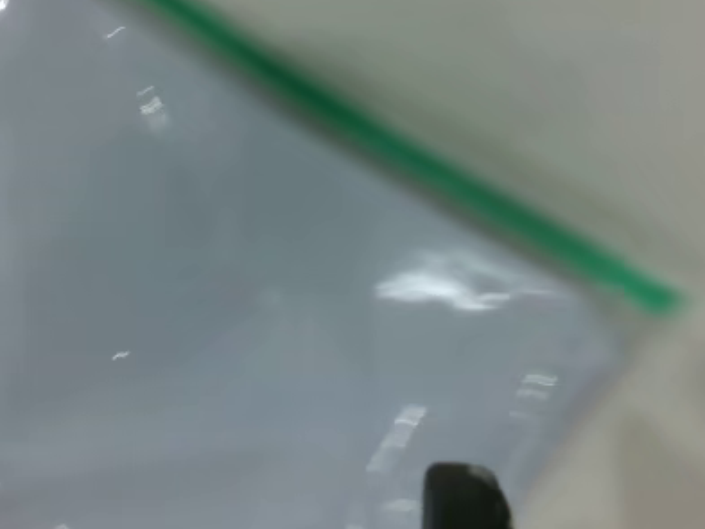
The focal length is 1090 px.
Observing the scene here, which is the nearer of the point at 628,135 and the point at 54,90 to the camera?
the point at 628,135

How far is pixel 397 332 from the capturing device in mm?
390

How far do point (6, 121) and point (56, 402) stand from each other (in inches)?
4.53

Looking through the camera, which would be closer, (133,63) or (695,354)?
(695,354)

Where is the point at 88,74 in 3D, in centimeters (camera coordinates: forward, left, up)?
(42.3, 10.4, 7.5)

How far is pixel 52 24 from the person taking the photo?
0.43m

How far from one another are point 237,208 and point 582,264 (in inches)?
4.92

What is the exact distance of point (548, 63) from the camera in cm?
38.4

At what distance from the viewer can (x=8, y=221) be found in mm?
426

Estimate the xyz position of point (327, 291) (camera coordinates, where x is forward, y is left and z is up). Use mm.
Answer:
(396, 9, -10)

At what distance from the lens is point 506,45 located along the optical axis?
1.270 feet

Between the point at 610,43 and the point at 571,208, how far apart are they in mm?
58

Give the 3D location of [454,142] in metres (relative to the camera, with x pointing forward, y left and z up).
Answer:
(0.389, -0.036, 0.043)

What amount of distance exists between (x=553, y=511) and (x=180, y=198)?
6.87 inches

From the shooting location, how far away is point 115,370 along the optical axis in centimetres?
41.2

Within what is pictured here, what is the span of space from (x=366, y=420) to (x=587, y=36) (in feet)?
0.50

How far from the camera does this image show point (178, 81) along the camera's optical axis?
1.360 ft

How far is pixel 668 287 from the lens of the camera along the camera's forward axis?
0.37m

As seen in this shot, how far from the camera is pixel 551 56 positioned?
0.38 metres

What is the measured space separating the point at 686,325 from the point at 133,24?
23.1cm
